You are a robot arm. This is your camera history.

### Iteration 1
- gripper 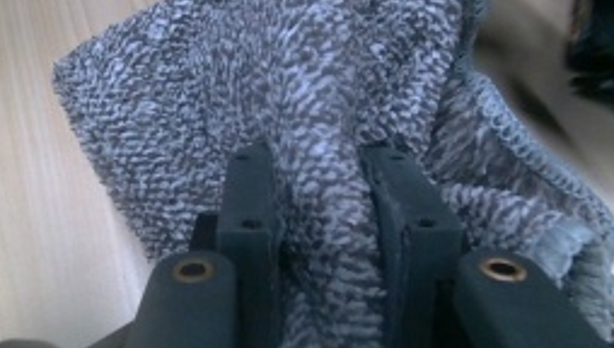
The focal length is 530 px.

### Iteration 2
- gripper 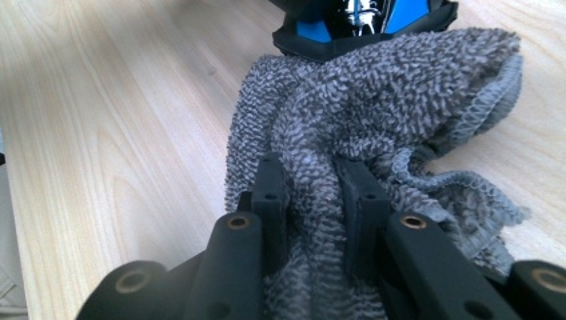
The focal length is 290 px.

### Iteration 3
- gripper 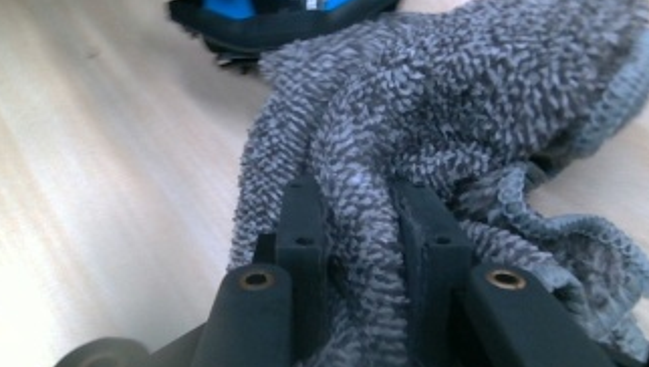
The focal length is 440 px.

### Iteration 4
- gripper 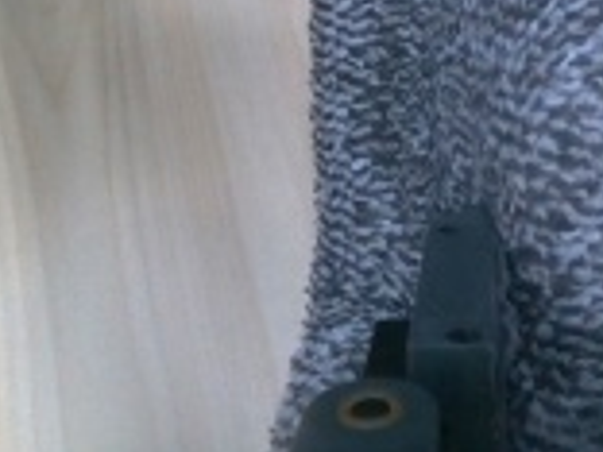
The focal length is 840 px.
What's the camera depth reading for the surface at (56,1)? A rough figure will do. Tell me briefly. Estimated at 243mm.
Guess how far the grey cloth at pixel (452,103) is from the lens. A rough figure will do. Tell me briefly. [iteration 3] I'd say 90mm.
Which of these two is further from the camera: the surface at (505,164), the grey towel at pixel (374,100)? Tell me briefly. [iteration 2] The surface at (505,164) is the more distant one.
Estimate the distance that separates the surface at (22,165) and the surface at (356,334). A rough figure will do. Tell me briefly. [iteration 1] Just about 146mm.
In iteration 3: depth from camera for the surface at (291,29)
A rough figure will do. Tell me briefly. Depth: 106mm.
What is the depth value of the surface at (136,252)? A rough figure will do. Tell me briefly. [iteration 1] I'd say 155mm.
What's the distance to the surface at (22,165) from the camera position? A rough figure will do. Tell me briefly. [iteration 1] Maybe 176mm.
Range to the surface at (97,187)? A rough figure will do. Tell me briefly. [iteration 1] The surface at (97,187) sits about 167mm away.
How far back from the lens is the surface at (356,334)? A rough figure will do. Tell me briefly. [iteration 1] 80mm or so.
